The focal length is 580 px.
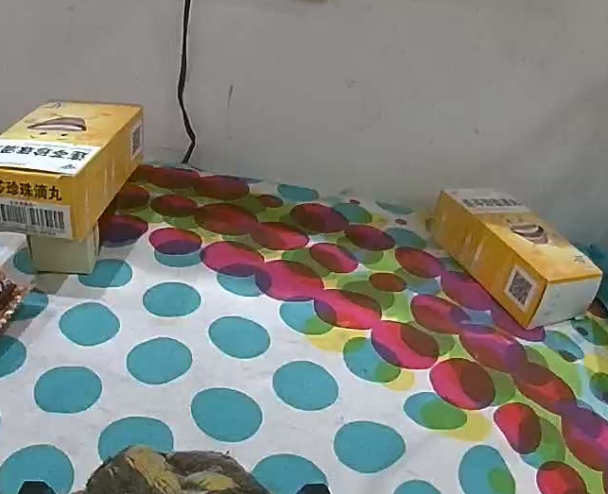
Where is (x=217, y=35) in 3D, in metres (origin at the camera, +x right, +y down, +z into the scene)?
(-0.043, -0.120, 0.312)

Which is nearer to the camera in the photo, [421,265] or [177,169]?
[421,265]

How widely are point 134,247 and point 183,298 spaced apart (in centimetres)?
4.4

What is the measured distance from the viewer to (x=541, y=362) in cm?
24.3

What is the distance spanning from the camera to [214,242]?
0.914ft

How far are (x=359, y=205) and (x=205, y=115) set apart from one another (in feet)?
0.338

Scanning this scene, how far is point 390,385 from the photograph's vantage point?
0.212m

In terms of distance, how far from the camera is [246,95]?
32.8 cm

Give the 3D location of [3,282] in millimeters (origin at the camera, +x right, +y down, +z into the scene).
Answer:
(-110, 11, 194)

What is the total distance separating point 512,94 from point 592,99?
0.052m

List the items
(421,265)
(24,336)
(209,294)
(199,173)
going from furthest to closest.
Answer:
1. (199,173)
2. (421,265)
3. (209,294)
4. (24,336)

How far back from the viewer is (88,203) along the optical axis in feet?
0.684

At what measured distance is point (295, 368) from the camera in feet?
0.691

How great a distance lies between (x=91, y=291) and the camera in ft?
0.750

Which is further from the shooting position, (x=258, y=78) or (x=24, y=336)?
(x=258, y=78)

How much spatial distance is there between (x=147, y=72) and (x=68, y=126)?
0.341ft

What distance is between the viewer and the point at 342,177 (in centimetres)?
34.8

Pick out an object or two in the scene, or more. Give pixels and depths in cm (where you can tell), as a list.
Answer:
- yellow medicine box (59, 162): 20.1 cm
- small pale box (63, 252)
